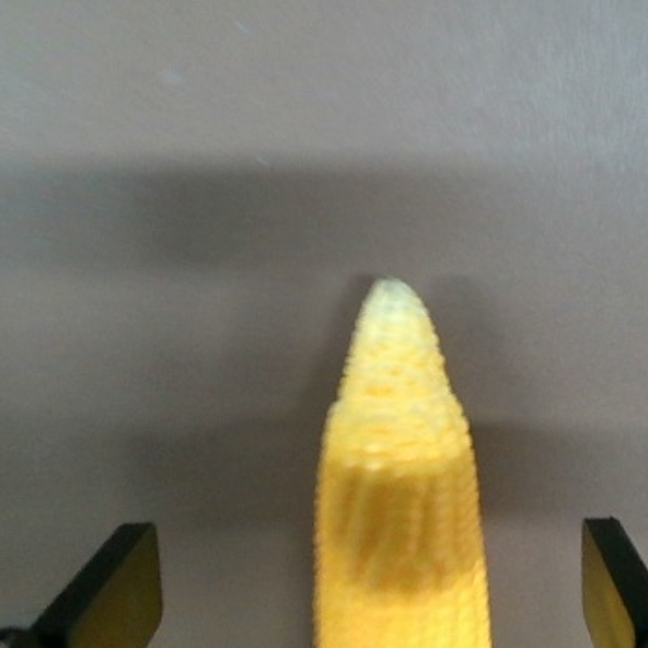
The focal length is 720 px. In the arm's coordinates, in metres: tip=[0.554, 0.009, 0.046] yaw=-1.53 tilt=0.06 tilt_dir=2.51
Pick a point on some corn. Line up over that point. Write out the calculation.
Corn: pixel (401, 609)
Spot straight below the gripper: (373, 531)
Gap right in the picture ≈ 0.006 m
Gap up in the picture ≈ -0.019 m
Picture right, in the arm's axes = (cos(yaw), sin(yaw)) = (cos(-1.53), sin(-1.53)) = (0.041, -0.999)
Picture up, in the arm's axes = (-sin(yaw), cos(yaw)) = (0.999, 0.041)
Move = gap right × picture right + gap up × picture up = 0.006 × (0.041, -0.999) + (-0.019) × (0.999, 0.041) = (-0.019, -0.007) m
Target = tip + move = (0.554, 0.009) + (-0.019, -0.007) = (0.535, 0.002) m
Length of the move = √((-0.019)² + (-0.007)²) = 0.02025 m
Lined up to begin with (within 0.02 m)? 0.02025 ≥ 0.02, so no
